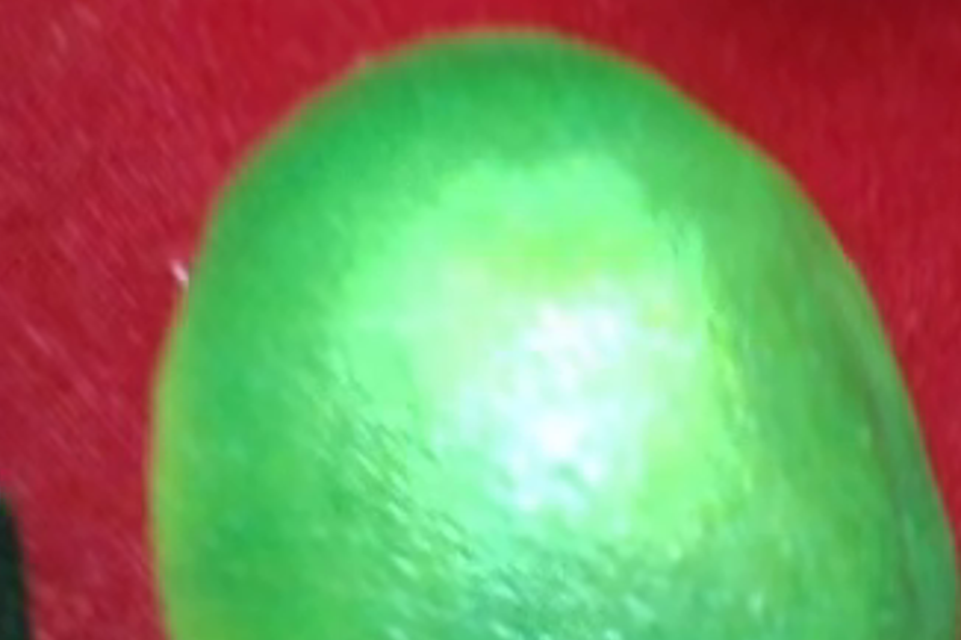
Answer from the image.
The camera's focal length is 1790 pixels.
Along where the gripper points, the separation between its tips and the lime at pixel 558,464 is 0.7 cm.
